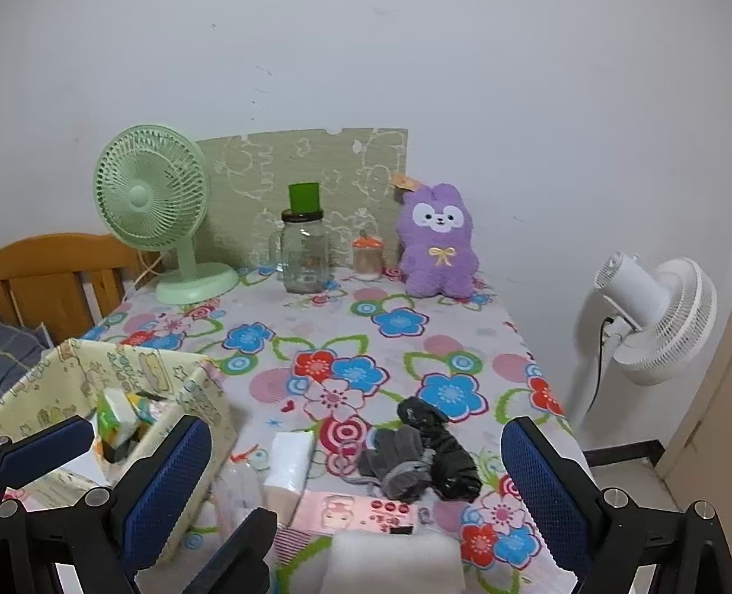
> Tell me if the white tissue pack at (290, 460) is beyond 0.65 m from the camera.
no
> Need depth of the white folded cloth at (391, 584) from the camera. In m, please.
0.173 m
> What is the direct line distance between the wooden headboard at (56, 273) and the white folded cloth at (391, 584), in m?
1.076 m
> Which of the small bottle at (368, 257) or the pink pack at (358, 513) is the shorter distance from the camera?
the pink pack
> Which is nearer to us in this shot, the wooden headboard at (56, 273) or the green fan at (154, 208)?
the green fan
> Find the depth of the white floor fan at (655, 321). In m, please.
0.552 m
